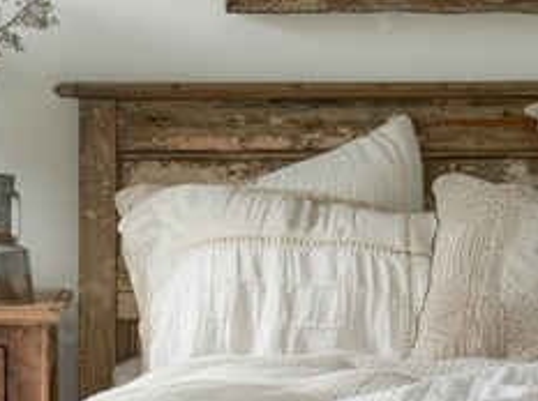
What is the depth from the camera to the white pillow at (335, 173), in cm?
279.5
